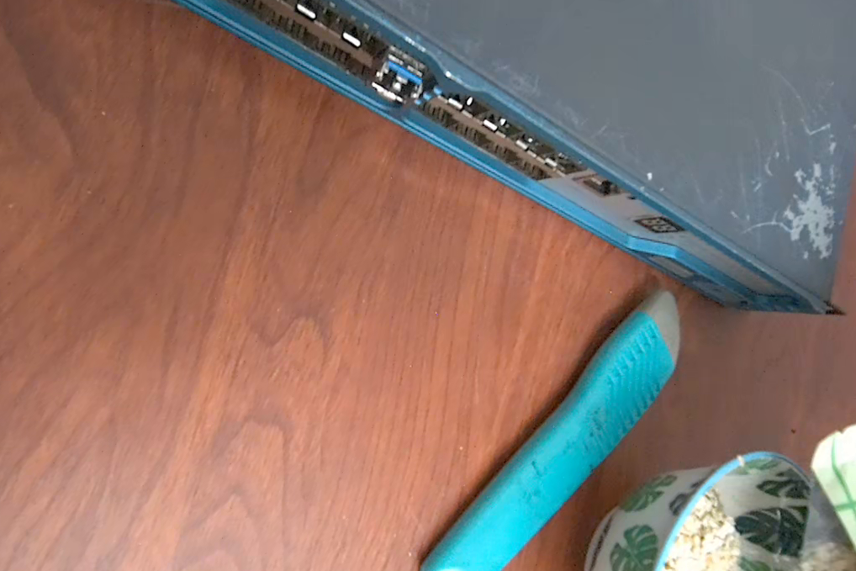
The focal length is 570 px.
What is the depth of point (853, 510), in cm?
18.5
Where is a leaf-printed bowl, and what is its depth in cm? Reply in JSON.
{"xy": [758, 484], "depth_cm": 23.2}
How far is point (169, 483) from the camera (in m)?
0.163
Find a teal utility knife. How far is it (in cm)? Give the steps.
Pixel: (579, 436)
Endpoints: (531, 438), (583, 481)
Apparent size = √((583 - 531)² + (481 - 438)²) = 67 px
Physical size ≈ 2.7 cm
Distance = focal length × physical size / apparent size = 570 × 2.7 / 67 = 23.0 cm
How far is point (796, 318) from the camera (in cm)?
31.6
